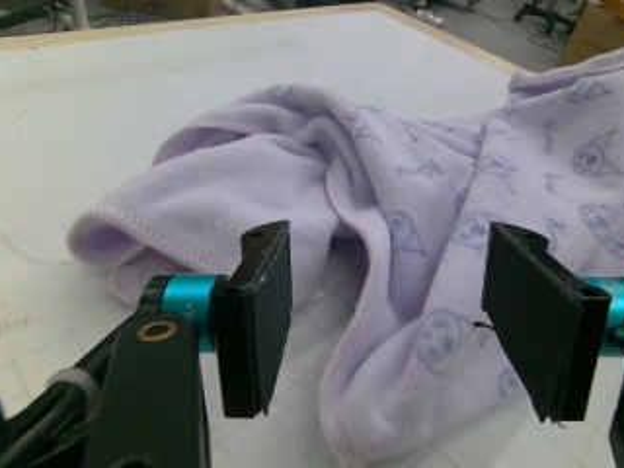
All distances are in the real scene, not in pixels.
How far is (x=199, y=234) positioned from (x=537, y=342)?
130 mm

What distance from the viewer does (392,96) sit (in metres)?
0.366

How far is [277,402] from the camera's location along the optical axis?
16.0cm

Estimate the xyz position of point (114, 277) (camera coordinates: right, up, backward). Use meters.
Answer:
(-0.083, -0.019, -0.186)

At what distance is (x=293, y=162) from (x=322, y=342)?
0.082 metres

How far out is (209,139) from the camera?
211 millimetres

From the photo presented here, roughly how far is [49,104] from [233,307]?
0.282 metres

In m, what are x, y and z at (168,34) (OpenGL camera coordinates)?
(-0.129, 0.181, -0.394)

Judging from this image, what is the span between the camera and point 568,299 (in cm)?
6.6

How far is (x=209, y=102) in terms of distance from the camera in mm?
314

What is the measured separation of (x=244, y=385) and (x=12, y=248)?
17.5cm

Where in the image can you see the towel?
(480, 166)

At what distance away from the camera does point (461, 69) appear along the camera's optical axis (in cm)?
44.2

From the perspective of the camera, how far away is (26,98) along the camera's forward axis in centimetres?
28.7

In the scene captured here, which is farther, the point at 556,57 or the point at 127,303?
the point at 556,57

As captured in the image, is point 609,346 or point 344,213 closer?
point 609,346

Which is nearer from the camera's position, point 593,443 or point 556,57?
point 593,443

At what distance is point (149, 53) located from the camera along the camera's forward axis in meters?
0.360
